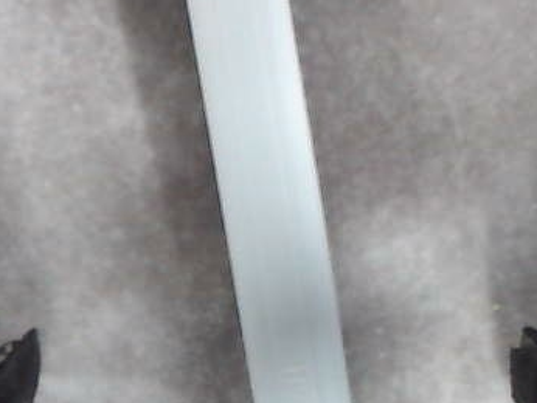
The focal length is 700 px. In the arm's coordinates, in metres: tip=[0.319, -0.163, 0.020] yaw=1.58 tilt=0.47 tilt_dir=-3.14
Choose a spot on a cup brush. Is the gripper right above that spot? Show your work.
Cup brush: pixel (261, 196)
Where the gripper would land: (280, 354)
Gap right in the picture ≈ -0.004 m
Gap up in the picture ≈ 0.029 m
Picture right, in the arm's axes = (cos(yaw), sin(yaw)) = (cos(1.58), sin(1.58)) = (-0.009, 1.000)
Picture up, in the arm's axes = (-sin(yaw), cos(yaw)) = (-1.000, -0.009)
Move = gap right · picture right + gap up · picture up = -0.004 · (-0.009, 1.000) + 0.029 · (-1.000, -0.009) = (-0.029, -0.004) m
Goal = tip + move = (0.319, -0.163) + (-0.029, -0.004) = (0.290, -0.167) m
Distance to move = √((-0.029)² + (-0.004)²) = 0.029 m
Lined up (within 0.02 m)? 0.029 ≥ 0.02, so no
